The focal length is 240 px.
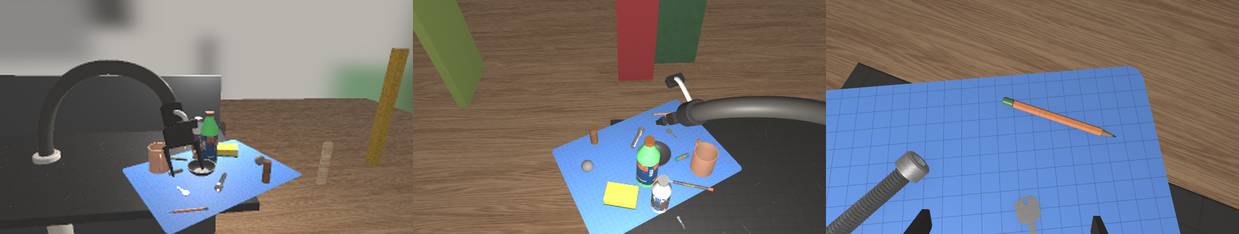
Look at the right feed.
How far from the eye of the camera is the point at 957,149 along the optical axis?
0.215 m

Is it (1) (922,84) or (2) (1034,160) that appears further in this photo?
(1) (922,84)

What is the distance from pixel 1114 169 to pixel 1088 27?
1174 mm

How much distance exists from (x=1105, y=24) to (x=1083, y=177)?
1219 millimetres

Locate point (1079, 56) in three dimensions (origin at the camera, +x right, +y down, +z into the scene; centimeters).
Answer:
(23.9, -30.7, 119.7)

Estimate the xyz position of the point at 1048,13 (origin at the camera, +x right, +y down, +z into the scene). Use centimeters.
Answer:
(8.4, -55.1, 126.8)

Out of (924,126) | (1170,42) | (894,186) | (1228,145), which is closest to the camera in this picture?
(894,186)

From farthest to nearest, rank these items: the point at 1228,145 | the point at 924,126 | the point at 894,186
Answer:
the point at 1228,145 > the point at 924,126 > the point at 894,186

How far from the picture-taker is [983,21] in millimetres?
1255

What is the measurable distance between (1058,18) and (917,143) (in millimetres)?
1202

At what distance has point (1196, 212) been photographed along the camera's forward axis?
0.200 meters

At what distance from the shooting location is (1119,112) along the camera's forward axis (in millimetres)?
224

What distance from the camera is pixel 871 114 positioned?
22.4 centimetres

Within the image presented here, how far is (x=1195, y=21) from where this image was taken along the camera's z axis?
125.1 centimetres

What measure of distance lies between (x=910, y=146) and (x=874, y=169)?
35 mm

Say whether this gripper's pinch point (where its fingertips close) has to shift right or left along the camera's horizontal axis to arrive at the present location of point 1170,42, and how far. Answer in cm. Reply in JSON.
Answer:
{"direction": "right", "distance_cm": 71.7}

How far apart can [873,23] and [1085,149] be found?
1.461m

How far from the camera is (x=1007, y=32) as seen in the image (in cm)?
123.7

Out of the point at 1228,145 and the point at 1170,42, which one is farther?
the point at 1170,42

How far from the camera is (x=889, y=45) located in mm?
1216

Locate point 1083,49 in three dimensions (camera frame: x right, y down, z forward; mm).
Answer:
(260, -342, 1207)

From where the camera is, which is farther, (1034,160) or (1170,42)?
(1170,42)

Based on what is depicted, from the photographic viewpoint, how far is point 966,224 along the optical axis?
19.8 centimetres

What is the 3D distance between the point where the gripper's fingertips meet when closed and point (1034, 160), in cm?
8.1

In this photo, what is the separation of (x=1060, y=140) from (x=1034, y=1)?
1.254 metres

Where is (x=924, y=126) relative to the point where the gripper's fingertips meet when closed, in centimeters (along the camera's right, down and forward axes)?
(-8.8, -4.9, 8.6)

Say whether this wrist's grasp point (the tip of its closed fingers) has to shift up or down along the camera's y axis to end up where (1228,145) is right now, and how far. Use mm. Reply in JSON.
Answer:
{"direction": "down", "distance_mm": 67}
